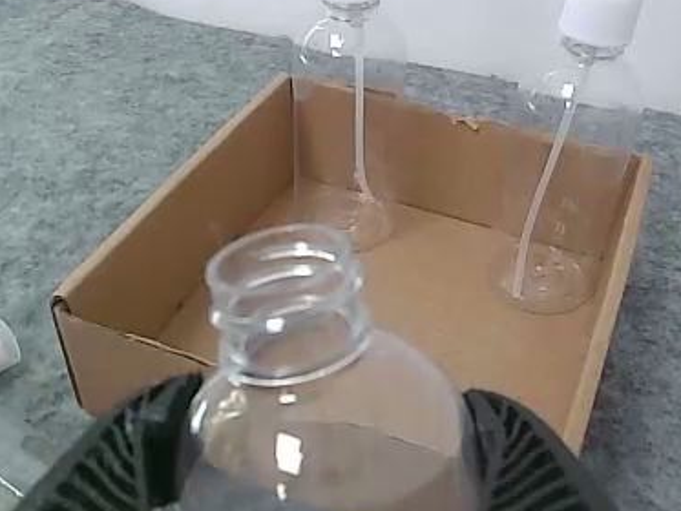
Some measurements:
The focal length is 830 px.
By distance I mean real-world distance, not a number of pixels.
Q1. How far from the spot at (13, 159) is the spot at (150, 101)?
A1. Around 0.073 metres.

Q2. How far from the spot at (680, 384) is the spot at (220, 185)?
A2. Around 0.174 metres.

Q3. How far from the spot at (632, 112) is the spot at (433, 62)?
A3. Around 0.204 metres.

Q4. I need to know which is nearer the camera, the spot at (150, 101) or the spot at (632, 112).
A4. The spot at (632, 112).

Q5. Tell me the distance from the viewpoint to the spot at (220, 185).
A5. Around 0.304 metres.

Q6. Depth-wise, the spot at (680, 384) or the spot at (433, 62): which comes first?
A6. The spot at (680, 384).

